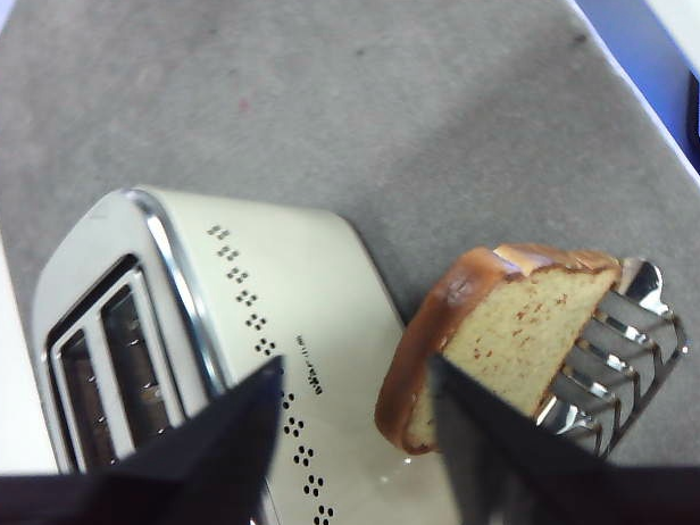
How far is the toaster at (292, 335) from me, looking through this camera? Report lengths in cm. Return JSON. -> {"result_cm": 26.9}
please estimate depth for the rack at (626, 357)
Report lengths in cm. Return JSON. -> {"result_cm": 28.9}
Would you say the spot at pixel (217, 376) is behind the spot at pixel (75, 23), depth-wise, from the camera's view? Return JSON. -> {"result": false}
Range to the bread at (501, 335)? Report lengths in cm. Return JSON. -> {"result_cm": 23.0}
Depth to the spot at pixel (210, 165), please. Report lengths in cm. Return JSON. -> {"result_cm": 51.2}
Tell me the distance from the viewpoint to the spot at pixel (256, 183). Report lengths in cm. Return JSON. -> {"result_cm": 47.2}
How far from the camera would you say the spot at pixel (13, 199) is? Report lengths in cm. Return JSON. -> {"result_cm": 80.1}
